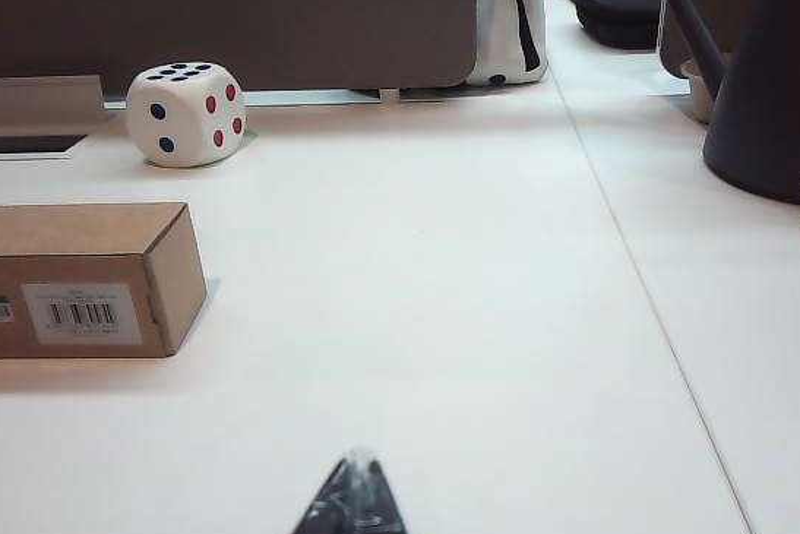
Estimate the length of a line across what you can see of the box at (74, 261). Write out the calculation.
True size ≈ 9.1 cm
Endpoints: (74, 203), (75, 357)
Apparent size = sqrt((75 - 74)^2 + (357 - 203)^2) = 154 px
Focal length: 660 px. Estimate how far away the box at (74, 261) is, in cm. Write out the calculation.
Distance = focal length * true size / apparent size = 660 * 9.1 / 154 = 39.0 cm
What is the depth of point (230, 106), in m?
0.640
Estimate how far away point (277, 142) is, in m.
0.676
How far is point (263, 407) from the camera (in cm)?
33.6
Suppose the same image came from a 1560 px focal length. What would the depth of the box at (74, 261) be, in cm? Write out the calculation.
Distance = focal length * true size / apparent size = 1560 * 9.1 / 154 = 92.2 cm
